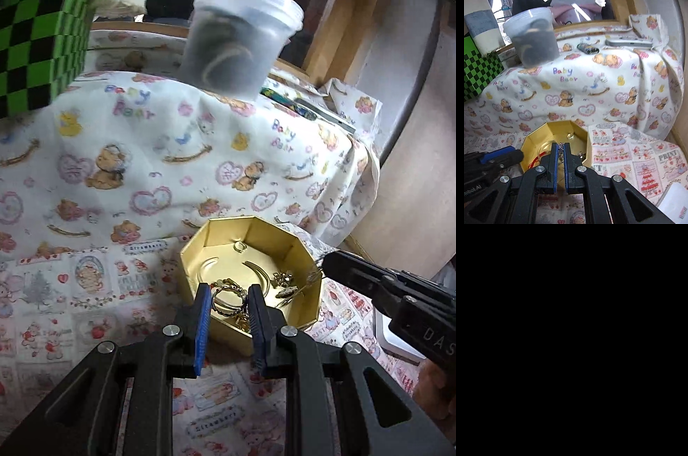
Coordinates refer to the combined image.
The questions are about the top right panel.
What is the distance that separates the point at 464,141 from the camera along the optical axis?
269mm

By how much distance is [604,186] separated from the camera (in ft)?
0.209

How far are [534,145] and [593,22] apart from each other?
0.343 m

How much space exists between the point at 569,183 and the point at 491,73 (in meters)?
0.283

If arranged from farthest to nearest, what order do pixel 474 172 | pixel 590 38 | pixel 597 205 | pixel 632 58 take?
pixel 590 38
pixel 632 58
pixel 474 172
pixel 597 205

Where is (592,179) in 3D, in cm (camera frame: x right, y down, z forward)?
(1.1, 4.3, 6.4)

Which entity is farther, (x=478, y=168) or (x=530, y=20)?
(x=530, y=20)

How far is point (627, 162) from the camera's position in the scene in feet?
0.569

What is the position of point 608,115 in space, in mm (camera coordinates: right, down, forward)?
(70, 7, 241)

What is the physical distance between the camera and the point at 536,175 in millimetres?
64

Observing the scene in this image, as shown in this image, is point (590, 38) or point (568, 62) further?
point (590, 38)

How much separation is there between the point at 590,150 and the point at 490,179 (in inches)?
5.36

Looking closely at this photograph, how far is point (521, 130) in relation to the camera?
267 millimetres

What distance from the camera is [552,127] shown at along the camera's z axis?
22.9 centimetres

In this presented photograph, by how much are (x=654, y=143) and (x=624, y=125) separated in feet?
0.272

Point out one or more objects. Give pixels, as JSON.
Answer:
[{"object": "silvery chain", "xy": [560, 147]}]

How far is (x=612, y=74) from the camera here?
17.6 cm

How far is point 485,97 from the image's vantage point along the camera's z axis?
0.195 metres
